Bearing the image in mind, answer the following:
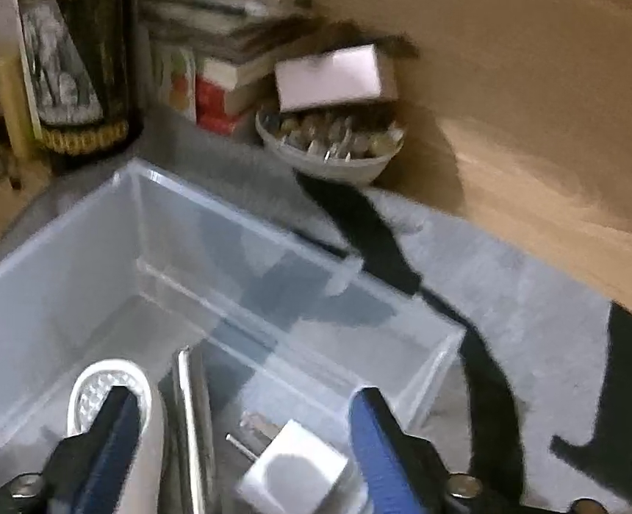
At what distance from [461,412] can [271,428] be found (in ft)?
0.333

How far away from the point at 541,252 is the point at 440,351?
25.5 centimetres

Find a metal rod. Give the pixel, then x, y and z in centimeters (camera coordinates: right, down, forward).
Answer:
(196, 462), at (-4.5, 8.1, 16.1)

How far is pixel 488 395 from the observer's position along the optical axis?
0.232 metres

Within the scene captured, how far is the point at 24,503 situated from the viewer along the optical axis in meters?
0.058

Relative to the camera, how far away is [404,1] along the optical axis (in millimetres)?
299

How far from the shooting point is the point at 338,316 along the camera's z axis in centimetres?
18.8

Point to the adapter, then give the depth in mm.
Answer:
(292, 473), 156 mm

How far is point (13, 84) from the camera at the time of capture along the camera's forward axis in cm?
28.1

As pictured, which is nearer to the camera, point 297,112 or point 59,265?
point 59,265

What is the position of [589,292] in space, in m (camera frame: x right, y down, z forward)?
(0.210, 0.022, 0.299)

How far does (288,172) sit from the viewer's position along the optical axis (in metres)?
0.302

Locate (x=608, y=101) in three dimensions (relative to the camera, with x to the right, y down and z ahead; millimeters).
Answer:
(218, -114, 268)

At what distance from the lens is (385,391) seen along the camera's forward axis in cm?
19.8

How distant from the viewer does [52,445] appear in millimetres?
169

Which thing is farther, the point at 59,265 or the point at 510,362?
the point at 510,362

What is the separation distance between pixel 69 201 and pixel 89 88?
0.078m
